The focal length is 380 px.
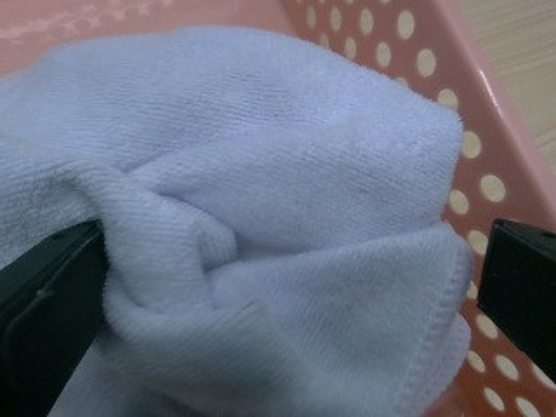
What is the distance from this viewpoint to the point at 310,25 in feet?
0.60

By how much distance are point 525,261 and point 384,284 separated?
0.093 ft

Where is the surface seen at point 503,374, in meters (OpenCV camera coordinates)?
(0.082, 0.061, 0.141)

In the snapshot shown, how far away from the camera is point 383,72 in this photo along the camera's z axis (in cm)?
14.7

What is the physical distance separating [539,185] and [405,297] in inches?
2.10

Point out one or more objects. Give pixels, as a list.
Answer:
- towel (238, 218)

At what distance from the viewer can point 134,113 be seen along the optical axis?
0.09 meters

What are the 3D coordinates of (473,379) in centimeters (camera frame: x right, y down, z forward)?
(8.0, 7.0, 15.7)

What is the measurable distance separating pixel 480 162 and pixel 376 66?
0.06 m

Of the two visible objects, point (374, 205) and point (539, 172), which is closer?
point (374, 205)

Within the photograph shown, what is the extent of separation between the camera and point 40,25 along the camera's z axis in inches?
7.08

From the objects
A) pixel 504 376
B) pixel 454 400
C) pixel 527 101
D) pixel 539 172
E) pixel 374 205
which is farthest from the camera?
pixel 527 101

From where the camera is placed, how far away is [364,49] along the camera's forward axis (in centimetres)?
15.4

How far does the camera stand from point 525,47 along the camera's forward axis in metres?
0.23

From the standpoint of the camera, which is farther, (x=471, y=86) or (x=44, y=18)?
(x=44, y=18)

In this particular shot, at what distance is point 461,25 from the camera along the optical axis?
0.12 m

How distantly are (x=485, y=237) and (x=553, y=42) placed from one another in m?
0.18

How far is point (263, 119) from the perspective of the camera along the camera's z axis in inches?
3.52
